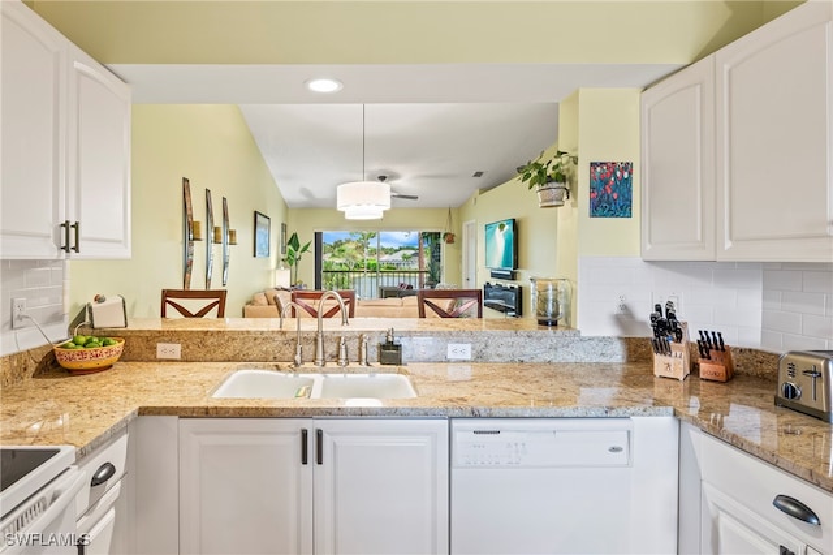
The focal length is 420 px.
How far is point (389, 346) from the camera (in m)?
1.89
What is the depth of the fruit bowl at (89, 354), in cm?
170.8
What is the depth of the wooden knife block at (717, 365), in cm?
168.5
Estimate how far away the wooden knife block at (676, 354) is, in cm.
169.6
